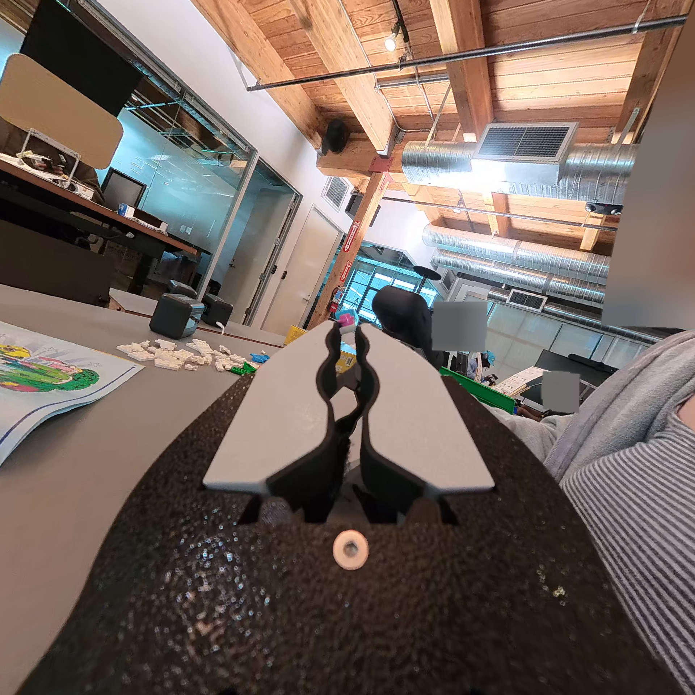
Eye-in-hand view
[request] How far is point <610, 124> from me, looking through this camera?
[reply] 2.64 meters
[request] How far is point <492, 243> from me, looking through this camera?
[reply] 4.71 meters
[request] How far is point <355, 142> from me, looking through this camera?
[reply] 4.28 meters
